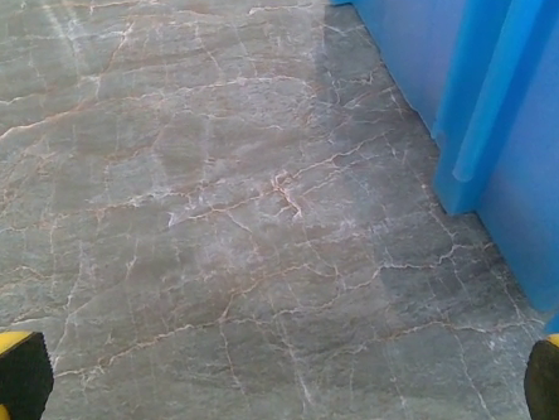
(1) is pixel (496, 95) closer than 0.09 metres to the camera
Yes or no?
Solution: no
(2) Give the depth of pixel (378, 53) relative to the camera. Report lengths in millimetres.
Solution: approximately 236 millimetres
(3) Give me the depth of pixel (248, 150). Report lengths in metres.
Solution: approximately 0.207 metres
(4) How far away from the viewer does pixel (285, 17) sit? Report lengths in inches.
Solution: approximately 10.1 inches
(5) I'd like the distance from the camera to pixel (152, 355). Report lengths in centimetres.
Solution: approximately 16.3 centimetres
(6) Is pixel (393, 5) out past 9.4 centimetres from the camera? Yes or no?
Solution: yes
